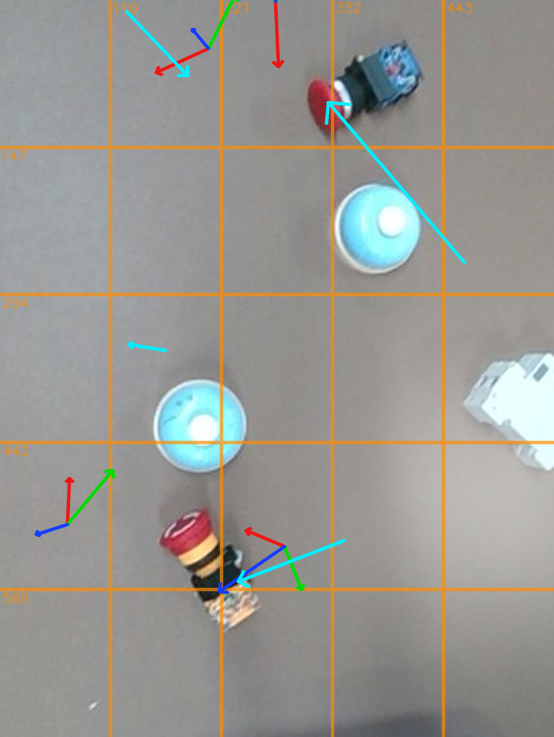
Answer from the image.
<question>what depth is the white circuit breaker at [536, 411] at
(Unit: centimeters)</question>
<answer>57.3</answer>
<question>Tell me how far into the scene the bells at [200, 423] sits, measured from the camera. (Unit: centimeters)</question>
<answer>52.7</answer>
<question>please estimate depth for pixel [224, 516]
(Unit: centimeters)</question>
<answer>56.6</answer>
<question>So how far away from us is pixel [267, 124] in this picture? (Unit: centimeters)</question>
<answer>56.9</answer>
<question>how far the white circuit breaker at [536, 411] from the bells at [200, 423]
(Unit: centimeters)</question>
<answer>24.4</answer>
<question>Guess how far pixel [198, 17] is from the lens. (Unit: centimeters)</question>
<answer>55.9</answer>
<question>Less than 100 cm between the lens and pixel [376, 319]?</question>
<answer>Yes</answer>
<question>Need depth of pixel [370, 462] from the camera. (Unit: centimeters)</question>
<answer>58.6</answer>
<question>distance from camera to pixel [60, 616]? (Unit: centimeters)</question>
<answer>54.5</answer>
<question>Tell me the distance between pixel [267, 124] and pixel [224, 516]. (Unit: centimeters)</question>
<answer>28.2</answer>
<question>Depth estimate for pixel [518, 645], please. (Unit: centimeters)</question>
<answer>61.0</answer>
